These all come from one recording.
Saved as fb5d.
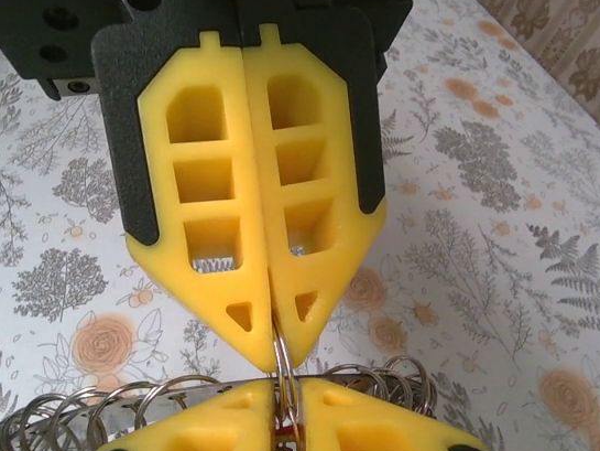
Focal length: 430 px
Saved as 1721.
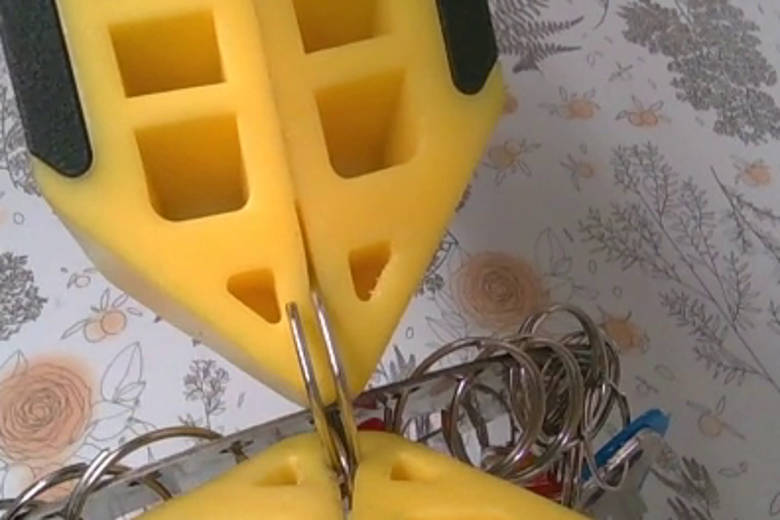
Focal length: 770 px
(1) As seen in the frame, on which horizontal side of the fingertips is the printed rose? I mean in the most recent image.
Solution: Left
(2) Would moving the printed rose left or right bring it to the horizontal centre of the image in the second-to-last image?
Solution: Left
